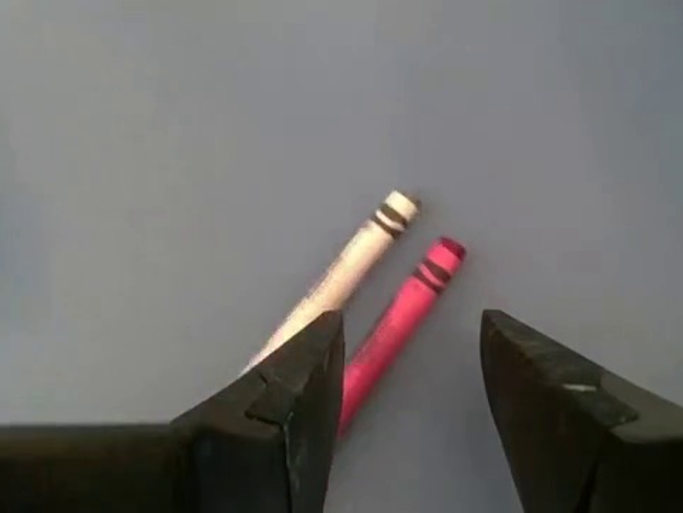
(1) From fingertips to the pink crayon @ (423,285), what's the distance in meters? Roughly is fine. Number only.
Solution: 0.02
